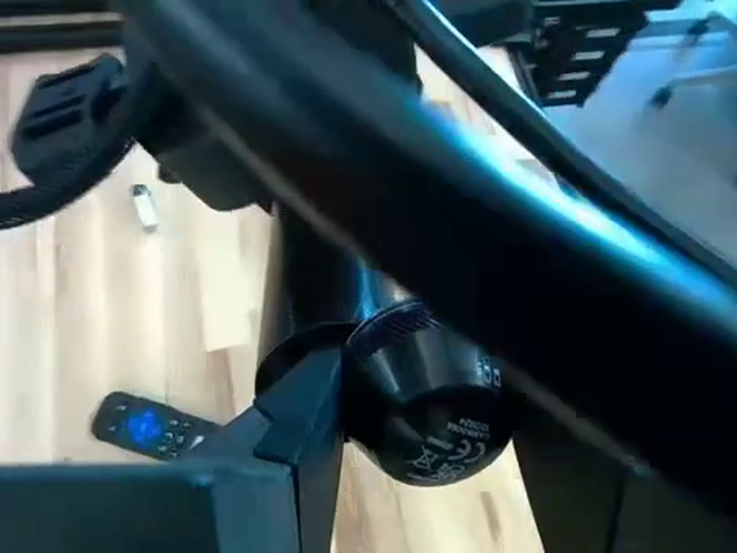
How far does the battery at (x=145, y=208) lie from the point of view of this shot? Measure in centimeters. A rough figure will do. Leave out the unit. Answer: 49
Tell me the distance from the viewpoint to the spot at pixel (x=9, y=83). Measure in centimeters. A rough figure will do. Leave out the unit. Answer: 50
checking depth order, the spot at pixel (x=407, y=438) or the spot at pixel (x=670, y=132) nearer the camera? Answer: spot at pixel (x=407, y=438)
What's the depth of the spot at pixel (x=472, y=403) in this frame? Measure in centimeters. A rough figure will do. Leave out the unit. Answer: 9
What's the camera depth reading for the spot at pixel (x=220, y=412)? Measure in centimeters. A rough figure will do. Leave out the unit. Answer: 43
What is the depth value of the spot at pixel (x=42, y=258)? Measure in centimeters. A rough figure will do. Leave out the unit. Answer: 46
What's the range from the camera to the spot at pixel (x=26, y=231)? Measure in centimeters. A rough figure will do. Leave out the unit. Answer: 46
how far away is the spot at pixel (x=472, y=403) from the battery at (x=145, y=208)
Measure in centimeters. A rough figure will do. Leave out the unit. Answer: 47
